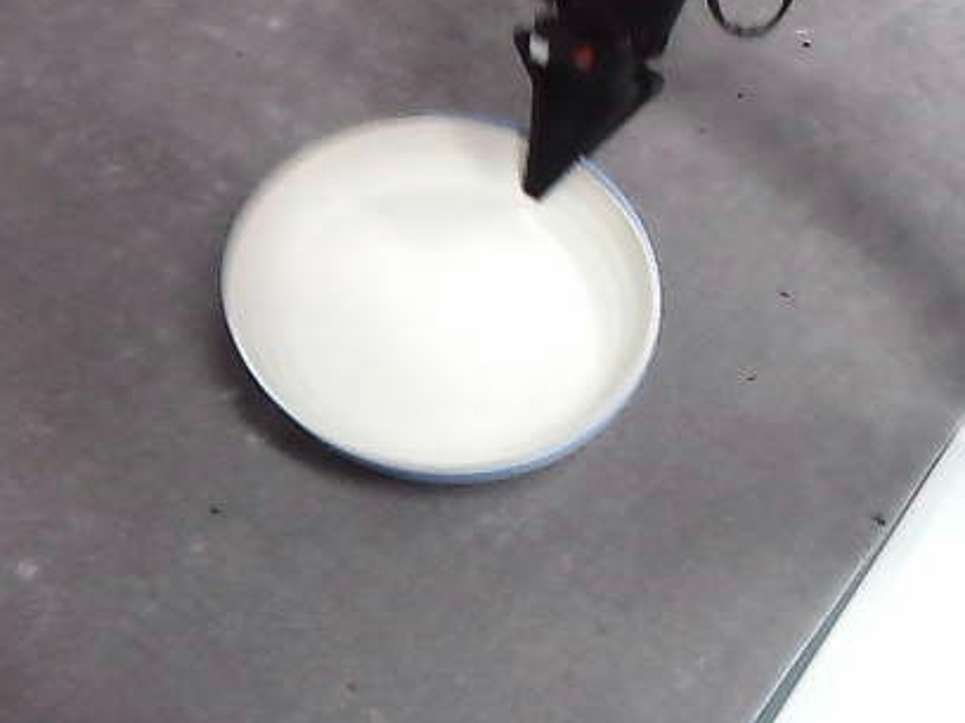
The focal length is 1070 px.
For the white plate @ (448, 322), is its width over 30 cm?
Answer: no
